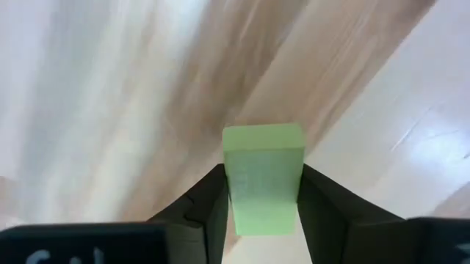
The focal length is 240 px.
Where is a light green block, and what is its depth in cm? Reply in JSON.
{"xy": [263, 147], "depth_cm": 8.5}
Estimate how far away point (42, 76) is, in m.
0.11
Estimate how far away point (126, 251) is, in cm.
3.7
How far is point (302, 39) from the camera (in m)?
0.10
